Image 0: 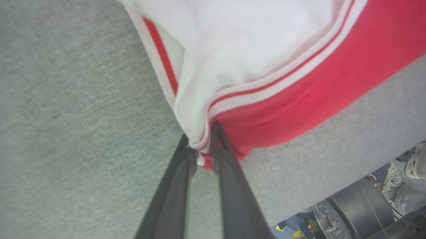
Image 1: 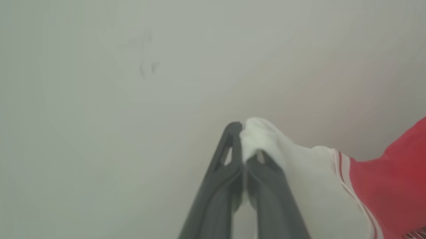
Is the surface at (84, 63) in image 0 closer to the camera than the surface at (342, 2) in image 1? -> Yes.
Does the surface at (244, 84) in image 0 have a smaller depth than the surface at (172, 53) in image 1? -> Yes.
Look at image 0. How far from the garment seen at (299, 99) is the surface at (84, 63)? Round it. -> 12 cm.
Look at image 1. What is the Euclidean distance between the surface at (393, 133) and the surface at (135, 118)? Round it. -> 38 cm.
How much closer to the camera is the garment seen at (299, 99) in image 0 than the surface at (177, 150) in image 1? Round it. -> 25 cm.
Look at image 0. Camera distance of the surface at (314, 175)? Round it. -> 14 cm.
